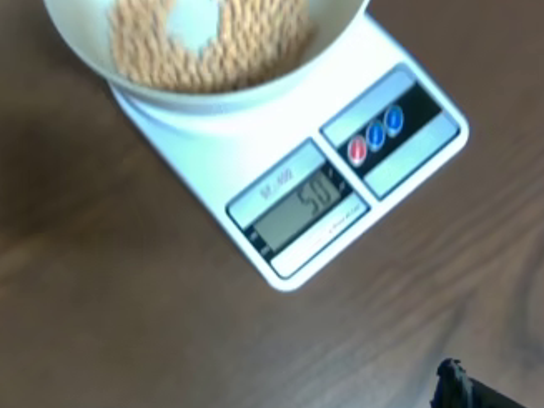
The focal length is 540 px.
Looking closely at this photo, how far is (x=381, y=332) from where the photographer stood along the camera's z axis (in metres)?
0.333

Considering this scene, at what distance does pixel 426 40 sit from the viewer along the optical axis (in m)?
0.382

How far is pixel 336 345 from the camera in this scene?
32.8 centimetres

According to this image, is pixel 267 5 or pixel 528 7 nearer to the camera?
pixel 267 5

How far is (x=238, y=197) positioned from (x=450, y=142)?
13.2 cm

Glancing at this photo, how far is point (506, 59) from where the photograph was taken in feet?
1.257

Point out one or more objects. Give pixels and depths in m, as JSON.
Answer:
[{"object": "scale", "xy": [401, 147], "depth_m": 0.342}]

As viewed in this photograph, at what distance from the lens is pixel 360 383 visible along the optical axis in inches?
12.78

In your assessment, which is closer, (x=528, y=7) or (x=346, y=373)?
(x=346, y=373)

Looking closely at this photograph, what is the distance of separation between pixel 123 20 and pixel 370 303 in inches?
8.83

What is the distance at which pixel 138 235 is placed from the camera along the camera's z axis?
0.332 m

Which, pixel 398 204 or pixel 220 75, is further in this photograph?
pixel 398 204

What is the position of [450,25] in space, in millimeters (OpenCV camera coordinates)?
(116, -119, 386)

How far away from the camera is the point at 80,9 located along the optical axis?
11.36 inches

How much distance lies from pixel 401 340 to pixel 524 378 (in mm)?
71

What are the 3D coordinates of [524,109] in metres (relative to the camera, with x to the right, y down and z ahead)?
(0.158, -0.060, 0.375)

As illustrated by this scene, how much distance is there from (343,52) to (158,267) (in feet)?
0.578

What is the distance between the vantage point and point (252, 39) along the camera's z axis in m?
0.321
